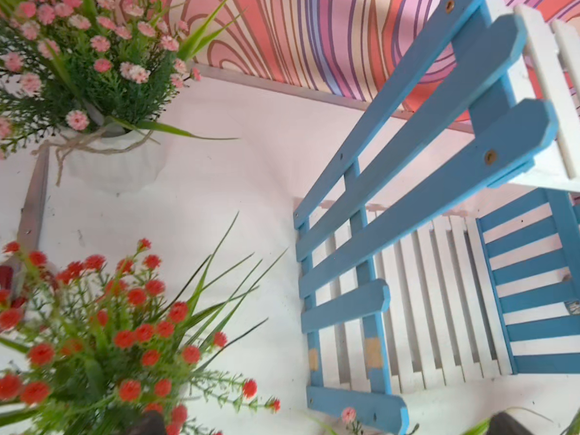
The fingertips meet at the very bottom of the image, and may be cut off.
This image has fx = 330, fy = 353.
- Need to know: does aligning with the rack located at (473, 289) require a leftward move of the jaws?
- No.
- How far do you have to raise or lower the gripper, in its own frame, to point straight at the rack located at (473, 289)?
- 6.7 inches down.
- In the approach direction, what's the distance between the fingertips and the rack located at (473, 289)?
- Approximately 12.5 inches.
